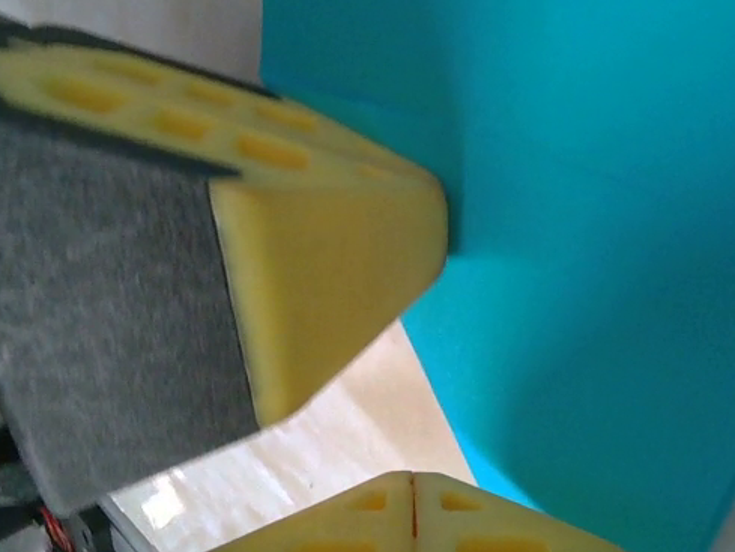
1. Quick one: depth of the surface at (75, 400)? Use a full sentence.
The z-distance from the camera to the surface at (75, 400) is 7.5 centimetres.
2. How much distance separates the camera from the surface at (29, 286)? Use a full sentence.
From where the picture was taken, the surface at (29, 286) is about 6.7 centimetres away.
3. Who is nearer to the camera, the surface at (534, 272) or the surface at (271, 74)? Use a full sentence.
Comparing the surface at (534, 272) with the surface at (271, 74), the nearer to the camera is the surface at (534, 272).
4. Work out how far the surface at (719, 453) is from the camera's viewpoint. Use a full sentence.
In camera coordinates, the surface at (719, 453) has a depth of 7.6 centimetres.
